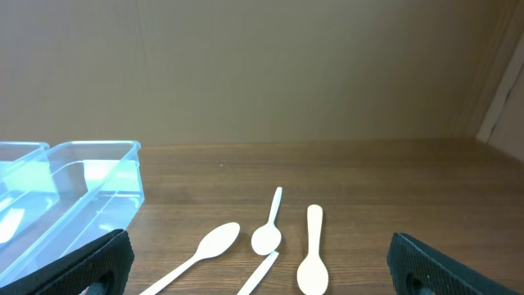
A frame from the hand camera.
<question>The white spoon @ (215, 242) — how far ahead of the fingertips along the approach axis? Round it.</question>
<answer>19 cm.</answer>
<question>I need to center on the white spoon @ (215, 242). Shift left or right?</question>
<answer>Left.</answer>
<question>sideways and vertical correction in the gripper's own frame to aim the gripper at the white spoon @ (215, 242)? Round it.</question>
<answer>6 cm to the left and 18 cm down.</answer>
